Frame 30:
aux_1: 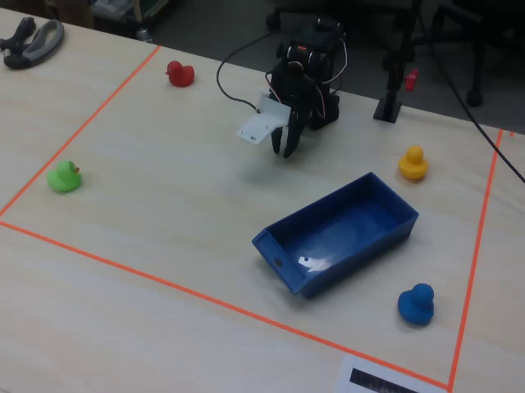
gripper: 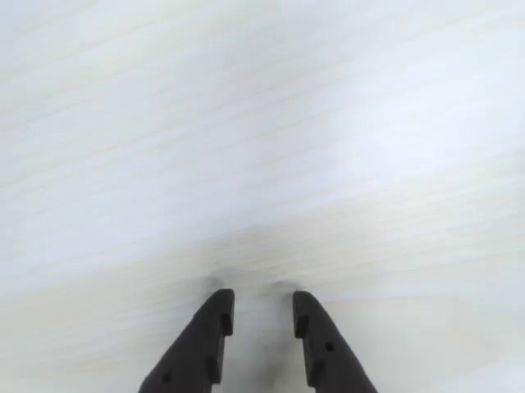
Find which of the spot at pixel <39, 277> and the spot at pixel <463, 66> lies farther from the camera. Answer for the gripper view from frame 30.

It's the spot at pixel <39, 277>.

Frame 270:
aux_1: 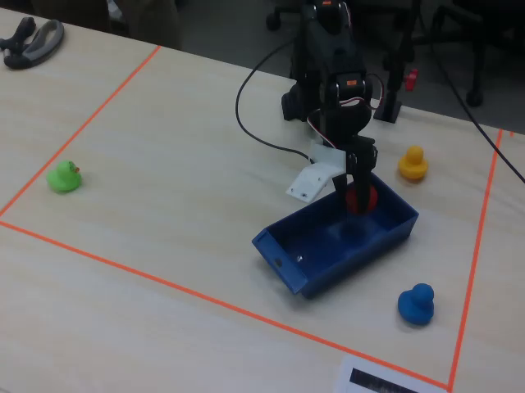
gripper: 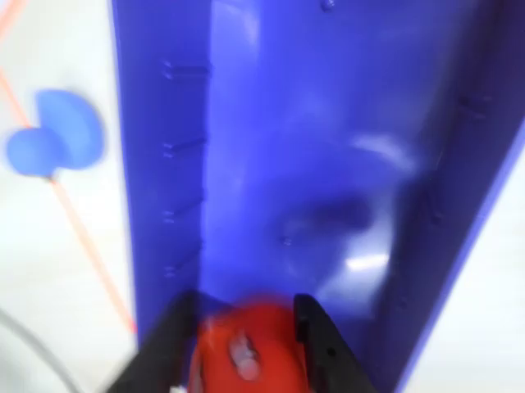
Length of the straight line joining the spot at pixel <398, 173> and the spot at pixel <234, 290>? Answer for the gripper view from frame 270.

I'd say 0.114 metres.

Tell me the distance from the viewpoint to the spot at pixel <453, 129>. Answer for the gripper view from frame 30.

Looks like 0.118 metres.

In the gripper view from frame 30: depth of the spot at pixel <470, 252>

0.118 metres or so.

